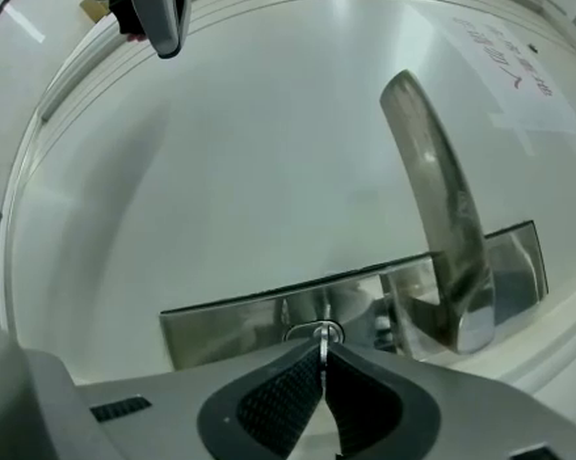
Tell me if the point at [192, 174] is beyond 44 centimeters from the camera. no
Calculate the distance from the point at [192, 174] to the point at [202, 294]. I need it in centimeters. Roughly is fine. about 11 centimeters
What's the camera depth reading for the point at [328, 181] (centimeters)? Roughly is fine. about 15 centimeters
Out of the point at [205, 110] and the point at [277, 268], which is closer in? the point at [277, 268]
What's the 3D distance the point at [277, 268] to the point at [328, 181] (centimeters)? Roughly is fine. about 8 centimeters
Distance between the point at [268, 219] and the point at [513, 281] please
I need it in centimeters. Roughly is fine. about 20 centimeters
